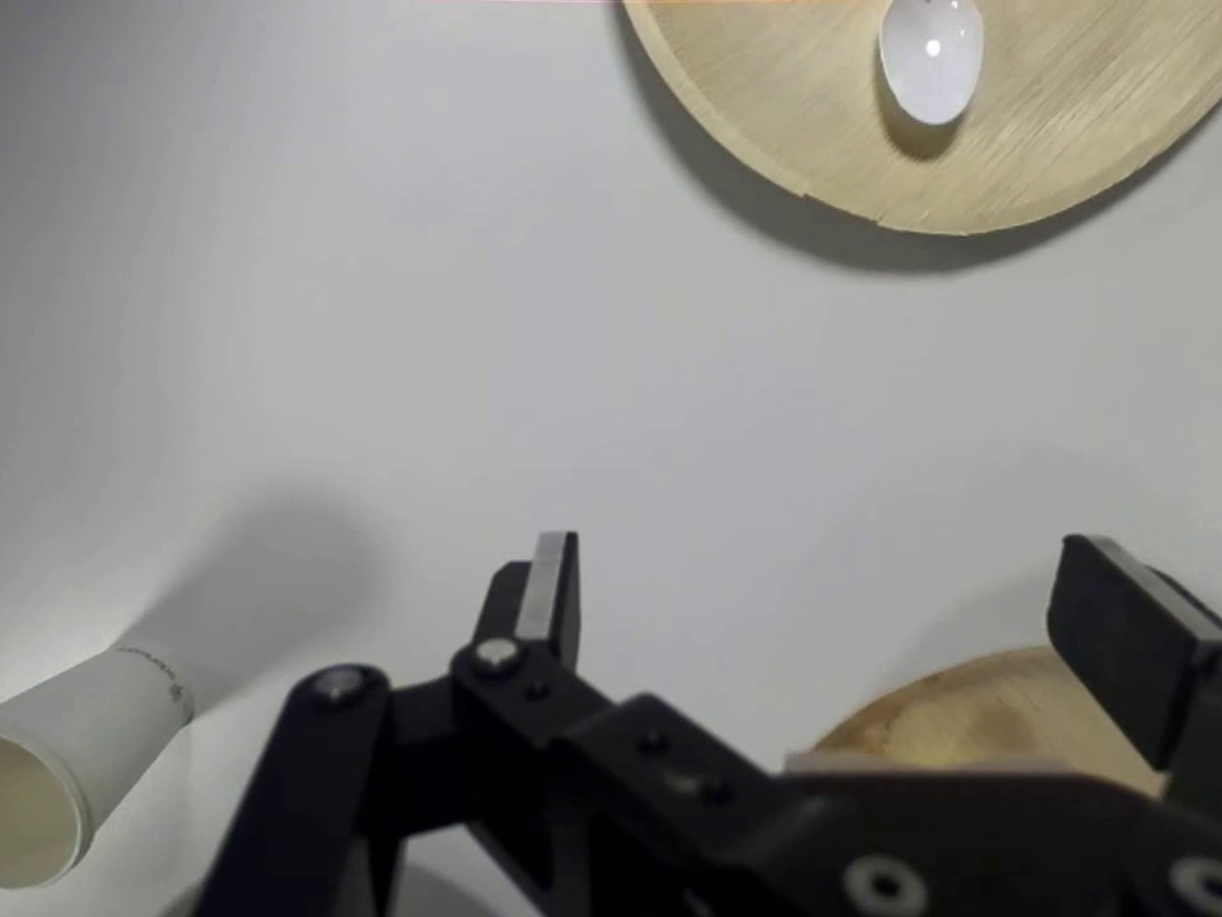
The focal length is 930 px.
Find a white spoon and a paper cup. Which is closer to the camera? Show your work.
White spoon: pixel (933, 64), depth ≈ 34.9 cm
Paper cup: pixel (112, 726), depth ≈ 41.1 cm
Depths: 34.9 < 41.1
Answer: white spoon
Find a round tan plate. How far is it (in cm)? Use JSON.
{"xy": [984, 706], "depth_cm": 42.6}
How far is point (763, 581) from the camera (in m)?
0.421
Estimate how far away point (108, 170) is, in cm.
38.8
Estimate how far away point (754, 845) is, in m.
0.079
